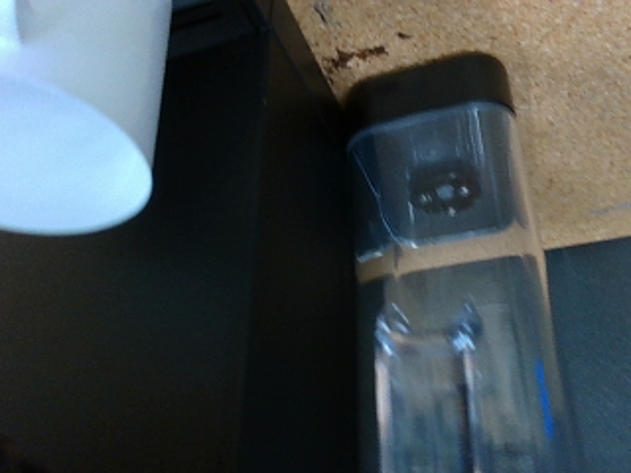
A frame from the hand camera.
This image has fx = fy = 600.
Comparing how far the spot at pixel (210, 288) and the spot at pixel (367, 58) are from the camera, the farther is the spot at pixel (367, 58).
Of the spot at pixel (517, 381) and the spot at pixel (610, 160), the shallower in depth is the spot at pixel (517, 381).
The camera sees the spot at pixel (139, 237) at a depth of 19.3 centimeters.
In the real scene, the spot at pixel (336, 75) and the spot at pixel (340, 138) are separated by 3.0 centimeters, point to point.
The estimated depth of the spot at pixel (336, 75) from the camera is 28.3 centimeters.
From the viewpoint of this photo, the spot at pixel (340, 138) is 28.1 centimeters away.
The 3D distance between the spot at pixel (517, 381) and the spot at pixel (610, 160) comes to 19.8 centimeters.
